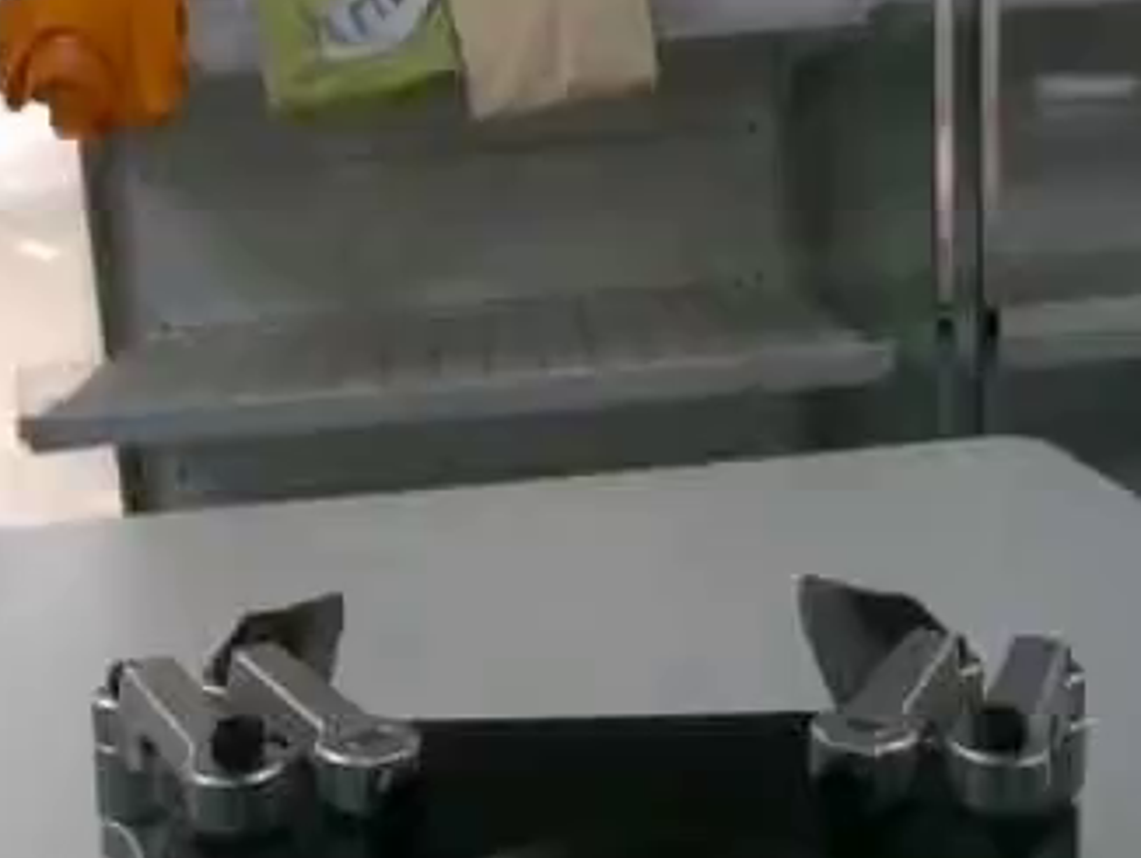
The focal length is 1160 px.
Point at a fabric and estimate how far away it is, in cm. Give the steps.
Location: (355, 33)
Edges: (262, 46), (446, 19)
Span in pixels = √((446 − 262)² + (46 − 19)²) = 186 px
Physical span ≈ 17.9 cm
Depth = focal length × physical span / span in pixels = 1160 × 17.9 / 186 = 111.6 cm
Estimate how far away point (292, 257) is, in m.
1.53
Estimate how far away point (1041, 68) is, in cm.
149.9
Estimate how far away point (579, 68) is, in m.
1.13
